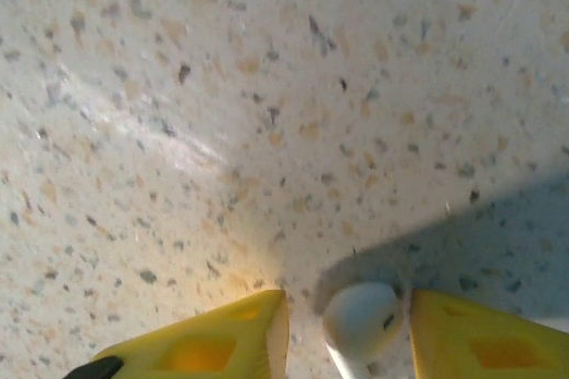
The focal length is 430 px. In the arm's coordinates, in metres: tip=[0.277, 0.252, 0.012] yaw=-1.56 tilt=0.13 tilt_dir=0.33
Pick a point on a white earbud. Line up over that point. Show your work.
White earbud: pixel (361, 318)
Where the gripper would land: (349, 311)
Error right in the image ≈ 0.002 m
Error up in the image ≈ 0.002 m
Image right, in the arm's axes = (cos(yaw), sin(yaw)) = (cos(-1.56), sin(-1.56)) = (0.011, -1.000)
Image up, in the arm's axes = (-sin(yaw), cos(yaw)) = (1.000, 0.011)
Move = error right × image right + error up × image up = 0.002 × (0.011, -1.000) + 0.002 × (1.000, 0.011) = (0.002, -0.002) m
Goal = tip + move = (0.277, 0.252) + (0.002, -0.002) = (0.279, 0.250) m
Distance to move = √(0.002² + (-0.002)²) = 0.003 m
Already lined up (within 0.02 m)? 0.003 < 0.02, so yes
